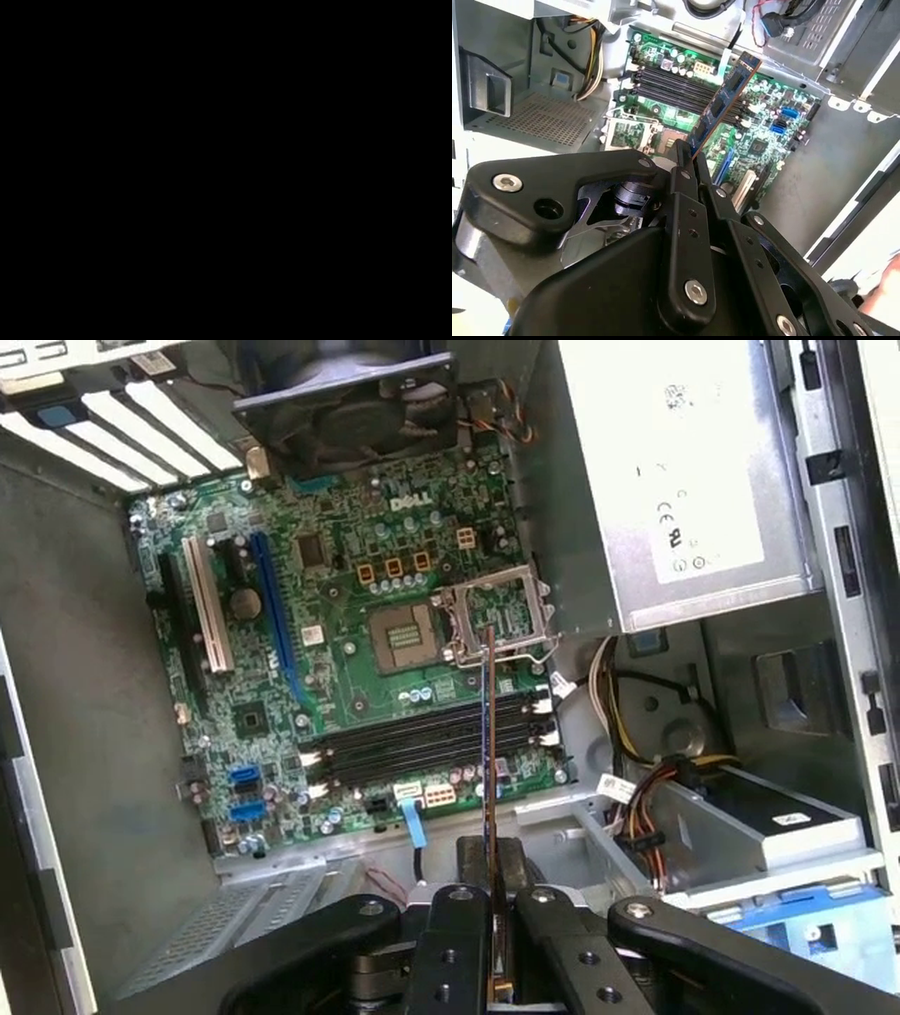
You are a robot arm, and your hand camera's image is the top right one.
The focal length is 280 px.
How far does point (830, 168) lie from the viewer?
0.307m

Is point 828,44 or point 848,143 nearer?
point 828,44

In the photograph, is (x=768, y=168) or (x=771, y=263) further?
(x=768, y=168)

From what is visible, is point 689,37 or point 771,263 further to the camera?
point 689,37

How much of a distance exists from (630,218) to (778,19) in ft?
0.794

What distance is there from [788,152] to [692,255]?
0.347m

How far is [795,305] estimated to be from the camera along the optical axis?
0.091 m

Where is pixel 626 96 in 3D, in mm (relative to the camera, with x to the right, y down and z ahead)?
(-60, -86, 339)

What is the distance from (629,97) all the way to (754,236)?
28.1 centimetres

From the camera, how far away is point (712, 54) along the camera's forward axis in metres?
0.324

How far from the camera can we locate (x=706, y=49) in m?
0.322

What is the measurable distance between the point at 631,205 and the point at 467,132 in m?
0.175

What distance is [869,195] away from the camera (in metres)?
0.231

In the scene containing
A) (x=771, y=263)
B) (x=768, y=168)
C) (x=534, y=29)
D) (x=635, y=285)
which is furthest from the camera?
(x=768, y=168)

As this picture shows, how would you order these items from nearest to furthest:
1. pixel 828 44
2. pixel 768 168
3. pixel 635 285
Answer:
pixel 635 285
pixel 828 44
pixel 768 168

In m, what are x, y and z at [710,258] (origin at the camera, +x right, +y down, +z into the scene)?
(0.010, 0.025, 0.076)

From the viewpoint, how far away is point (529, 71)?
329 millimetres

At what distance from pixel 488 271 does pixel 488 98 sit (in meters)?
0.176

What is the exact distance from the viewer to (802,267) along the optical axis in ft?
0.316

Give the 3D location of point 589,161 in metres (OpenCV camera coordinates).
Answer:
(-0.029, -0.002, 0.094)

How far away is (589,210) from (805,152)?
0.329 meters

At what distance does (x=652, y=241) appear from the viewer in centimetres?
8.0

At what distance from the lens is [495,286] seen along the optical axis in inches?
2.50
